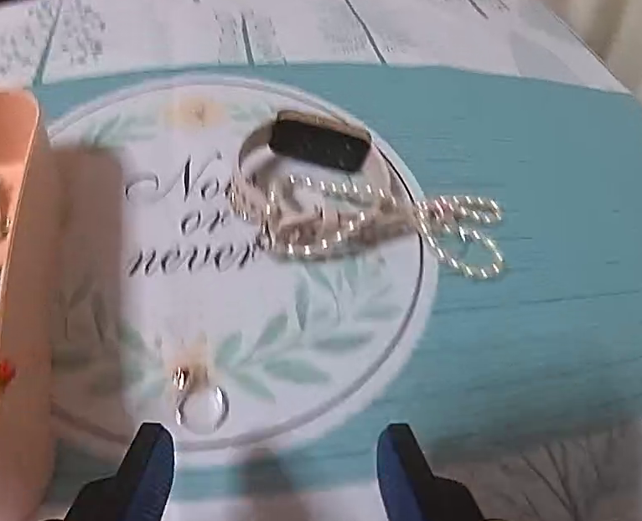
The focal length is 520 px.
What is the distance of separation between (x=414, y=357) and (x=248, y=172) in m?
0.111

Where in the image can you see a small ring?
(204,410)

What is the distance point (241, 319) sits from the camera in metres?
0.188

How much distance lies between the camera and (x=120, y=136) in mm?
239

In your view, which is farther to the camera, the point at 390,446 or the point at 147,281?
the point at 147,281

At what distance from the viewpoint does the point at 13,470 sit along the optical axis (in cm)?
11.8

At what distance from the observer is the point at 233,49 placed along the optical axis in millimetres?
295

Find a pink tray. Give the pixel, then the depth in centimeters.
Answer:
(23,238), 15.0 centimeters

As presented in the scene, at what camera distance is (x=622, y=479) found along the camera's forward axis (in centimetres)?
16.7

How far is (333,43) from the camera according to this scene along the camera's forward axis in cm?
31.1

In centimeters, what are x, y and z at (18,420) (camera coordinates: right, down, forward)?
(-8.6, 4.5, 12.4)

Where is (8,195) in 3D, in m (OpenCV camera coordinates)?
(-0.142, -0.032, 0.204)

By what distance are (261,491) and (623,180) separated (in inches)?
10.68

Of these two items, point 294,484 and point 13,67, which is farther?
point 13,67

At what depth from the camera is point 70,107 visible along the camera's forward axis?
0.249 meters

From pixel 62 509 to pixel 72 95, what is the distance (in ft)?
0.718

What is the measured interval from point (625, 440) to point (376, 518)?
113mm

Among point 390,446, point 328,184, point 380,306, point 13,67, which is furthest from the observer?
point 13,67

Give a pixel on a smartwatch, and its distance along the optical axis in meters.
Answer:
[321,146], 0.228 meters

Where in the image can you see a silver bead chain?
(432, 234)

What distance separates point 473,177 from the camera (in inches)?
9.94
